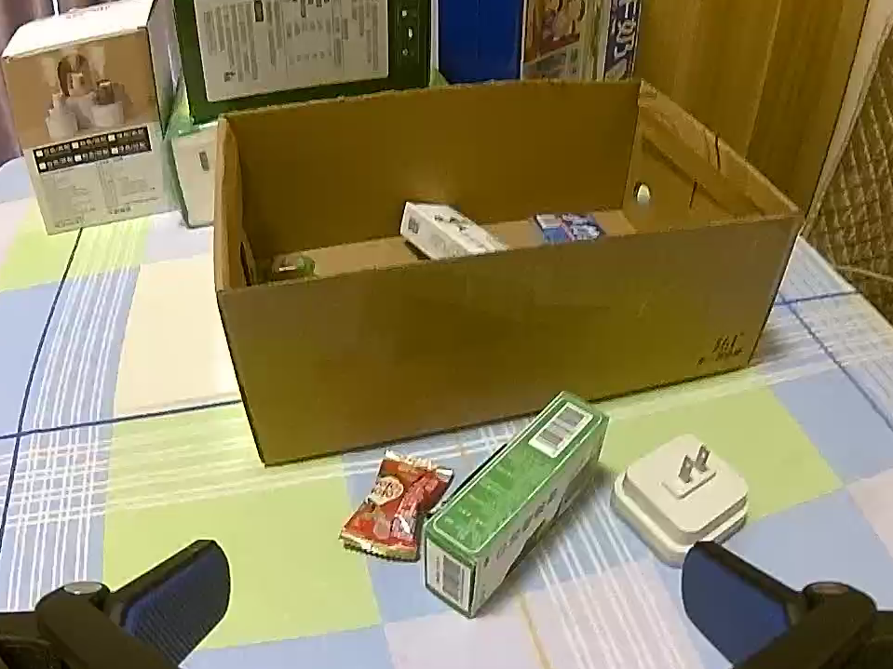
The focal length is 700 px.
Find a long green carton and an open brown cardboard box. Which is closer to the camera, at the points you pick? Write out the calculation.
Long green carton: pixel (519, 499), depth ~ 31.7 cm
Open brown cardboard box: pixel (502, 346), depth ~ 37.7 cm
Comparison: 31.7 < 37.7
Closer to the camera: long green carton
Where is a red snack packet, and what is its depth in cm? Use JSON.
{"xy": [395, 502], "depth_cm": 36.4}
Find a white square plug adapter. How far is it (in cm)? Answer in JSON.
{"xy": [680, 499], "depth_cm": 35.1}
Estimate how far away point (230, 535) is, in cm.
36.0
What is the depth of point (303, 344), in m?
0.34
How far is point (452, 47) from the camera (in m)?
0.60
